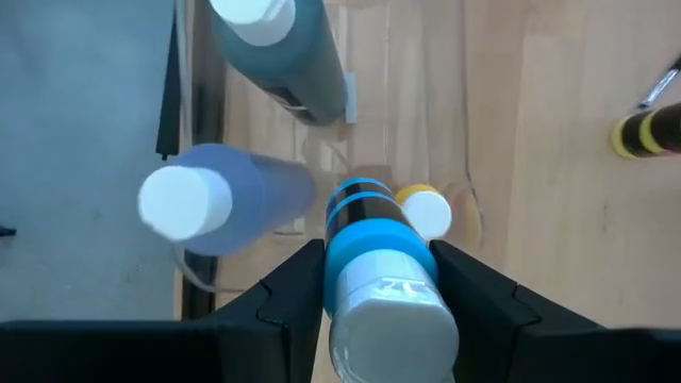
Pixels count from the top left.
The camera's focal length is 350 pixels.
The depth of the grey bottle @ <287, 53> is 140 millimetres.
The camera is separated from the blue paint bottle @ <366, 239> by 89 millimetres.
The surface at <467, 57> sits 271 millimetres from the camera.
Between the lilac bottle @ <230, 197> and the surface at <27, 44>, the lens is nearest to the lilac bottle @ <230, 197>.
The small yellow-capped bottle @ <427, 213> sits 179 millimetres from the camera.
Between the grey bottle @ <287, 53> and the small yellow-capped bottle @ <427, 213>, the distance is 102 millimetres.
Ranking the surface at <521, 159> and the surface at <156, 255> by depth, the farther comes out as the surface at <156, 255>.
The surface at <63, 120> is more remote from the camera than the surface at <564, 256> by 923 millimetres.
